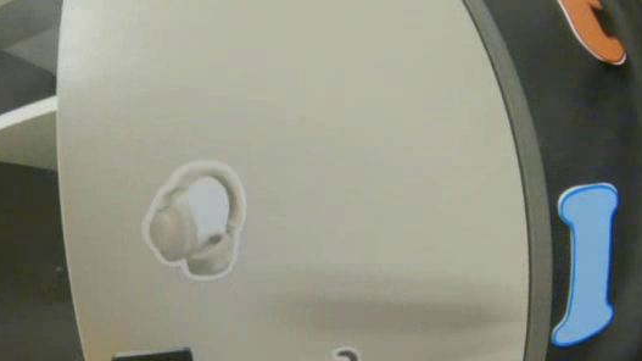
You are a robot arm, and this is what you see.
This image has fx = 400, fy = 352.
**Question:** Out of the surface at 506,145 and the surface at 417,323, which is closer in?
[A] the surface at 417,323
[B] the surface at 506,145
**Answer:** A

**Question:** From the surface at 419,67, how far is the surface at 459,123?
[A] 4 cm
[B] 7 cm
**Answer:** A

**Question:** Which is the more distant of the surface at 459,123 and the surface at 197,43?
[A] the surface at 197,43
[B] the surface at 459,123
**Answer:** B

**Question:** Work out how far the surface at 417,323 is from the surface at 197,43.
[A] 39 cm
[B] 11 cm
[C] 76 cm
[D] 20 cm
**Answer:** D

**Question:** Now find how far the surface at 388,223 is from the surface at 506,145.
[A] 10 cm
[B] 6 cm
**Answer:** A

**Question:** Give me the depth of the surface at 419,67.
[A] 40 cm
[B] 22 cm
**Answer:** B

